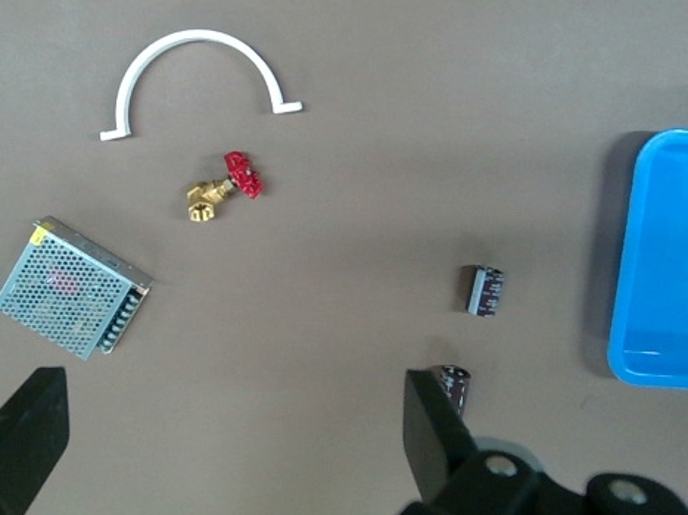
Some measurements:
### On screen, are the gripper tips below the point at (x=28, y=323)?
yes

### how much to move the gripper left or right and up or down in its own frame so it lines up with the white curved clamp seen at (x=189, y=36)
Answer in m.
left by 0.070 metres / up by 0.173 metres

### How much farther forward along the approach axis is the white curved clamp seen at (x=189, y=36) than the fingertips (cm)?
40.6 centimetres

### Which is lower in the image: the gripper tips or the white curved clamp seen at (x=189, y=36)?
the gripper tips

